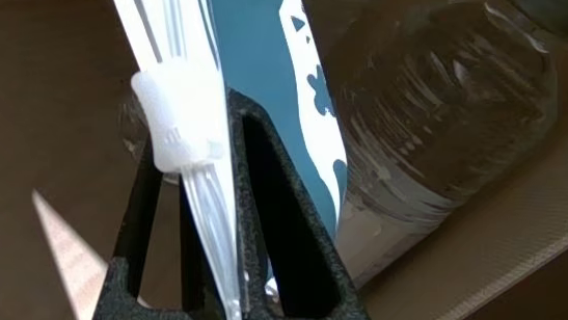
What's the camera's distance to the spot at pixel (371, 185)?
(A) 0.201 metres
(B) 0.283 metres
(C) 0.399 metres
B
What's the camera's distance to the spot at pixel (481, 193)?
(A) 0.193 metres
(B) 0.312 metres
B
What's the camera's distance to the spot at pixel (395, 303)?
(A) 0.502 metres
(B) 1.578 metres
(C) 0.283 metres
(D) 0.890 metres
C
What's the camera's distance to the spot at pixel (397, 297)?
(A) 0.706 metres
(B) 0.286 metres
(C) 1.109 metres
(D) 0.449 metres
B
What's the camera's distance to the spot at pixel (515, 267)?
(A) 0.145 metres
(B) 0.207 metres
B
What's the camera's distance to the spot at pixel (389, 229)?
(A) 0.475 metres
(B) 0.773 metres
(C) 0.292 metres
C
